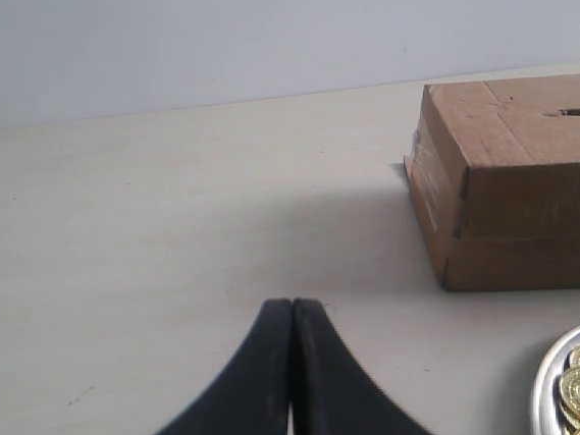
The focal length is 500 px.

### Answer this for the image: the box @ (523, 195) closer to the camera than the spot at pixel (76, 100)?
Yes.

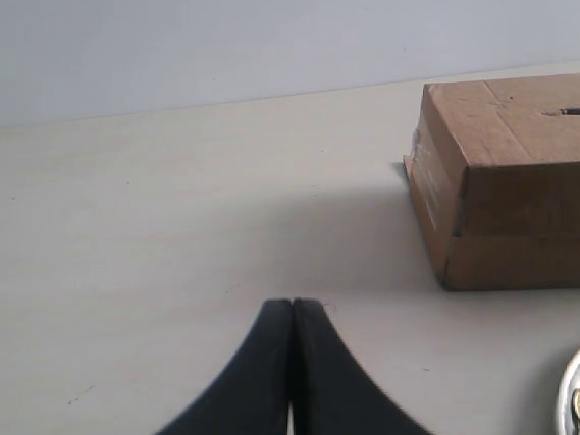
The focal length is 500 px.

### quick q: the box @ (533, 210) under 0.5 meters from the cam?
Yes.

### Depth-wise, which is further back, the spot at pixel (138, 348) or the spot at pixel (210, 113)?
The spot at pixel (210, 113).

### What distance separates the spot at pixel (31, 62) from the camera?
0.621 meters.

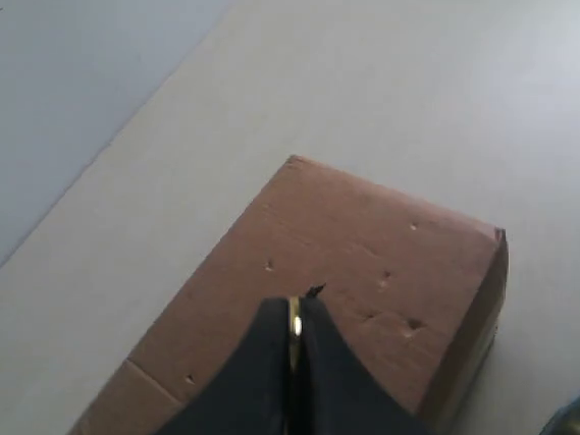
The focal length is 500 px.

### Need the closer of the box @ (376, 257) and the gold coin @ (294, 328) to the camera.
The gold coin.

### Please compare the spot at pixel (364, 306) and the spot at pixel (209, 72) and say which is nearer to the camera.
The spot at pixel (364, 306).

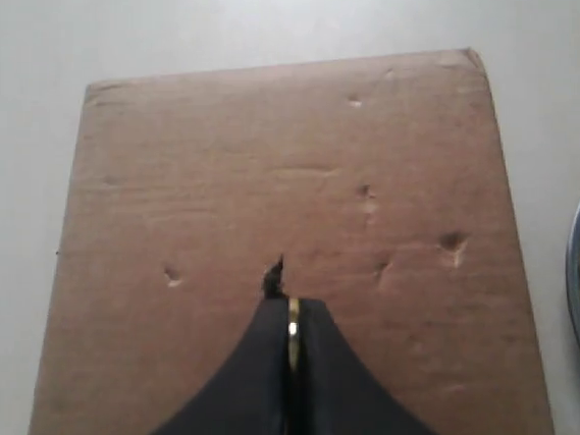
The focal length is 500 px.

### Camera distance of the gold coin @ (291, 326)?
0.102 meters.

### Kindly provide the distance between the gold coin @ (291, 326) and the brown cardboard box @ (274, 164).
0.062 meters.

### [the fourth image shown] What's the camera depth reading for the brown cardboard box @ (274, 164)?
0.151 meters.

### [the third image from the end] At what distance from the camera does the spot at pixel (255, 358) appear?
0.088 meters.

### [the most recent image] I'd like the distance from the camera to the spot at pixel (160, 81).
0.169 meters.

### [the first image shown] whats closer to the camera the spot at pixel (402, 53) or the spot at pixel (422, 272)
The spot at pixel (422, 272).

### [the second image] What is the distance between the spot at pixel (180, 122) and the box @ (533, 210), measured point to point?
0.456 meters.

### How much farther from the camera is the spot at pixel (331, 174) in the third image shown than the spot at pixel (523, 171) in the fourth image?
0.039 meters.

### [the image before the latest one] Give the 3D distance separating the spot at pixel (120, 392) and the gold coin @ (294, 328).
0.174 meters.

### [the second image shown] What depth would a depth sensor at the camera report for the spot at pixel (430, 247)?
0.391 meters.

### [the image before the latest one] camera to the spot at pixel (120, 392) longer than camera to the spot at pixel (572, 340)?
No.

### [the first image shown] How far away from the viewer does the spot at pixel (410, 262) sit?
0.396 meters.

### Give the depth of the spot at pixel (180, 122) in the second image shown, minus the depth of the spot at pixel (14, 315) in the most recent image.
0.380 meters.

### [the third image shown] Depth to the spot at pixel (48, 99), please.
0.469 meters.

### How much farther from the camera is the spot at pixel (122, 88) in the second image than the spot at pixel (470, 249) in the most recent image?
0.520 meters.

